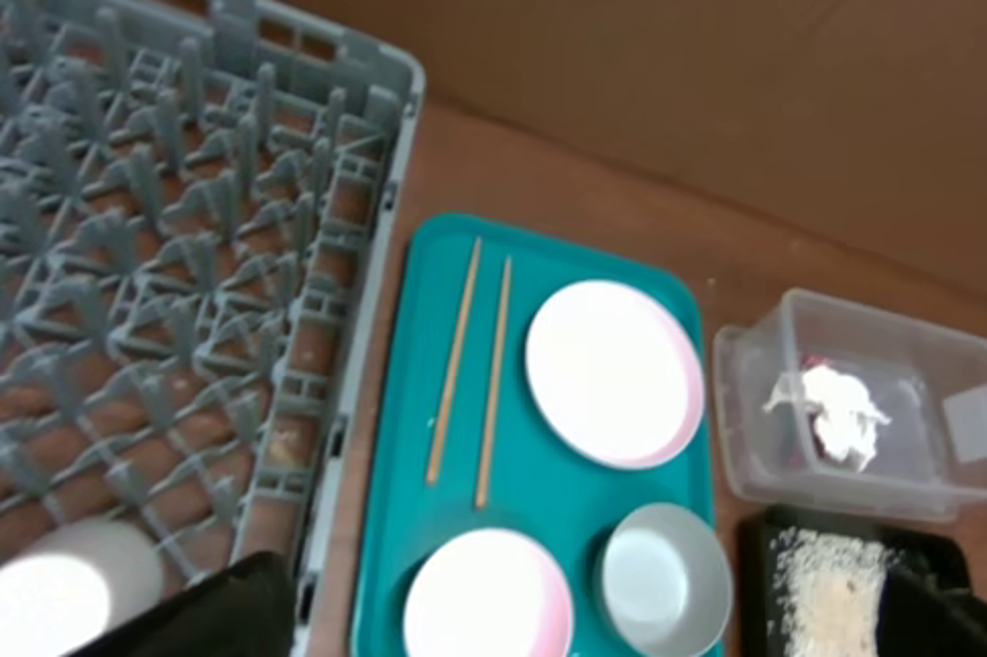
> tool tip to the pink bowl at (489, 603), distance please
approx. 415 mm
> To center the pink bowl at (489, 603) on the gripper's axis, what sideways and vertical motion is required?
left: 71 mm, down: 300 mm
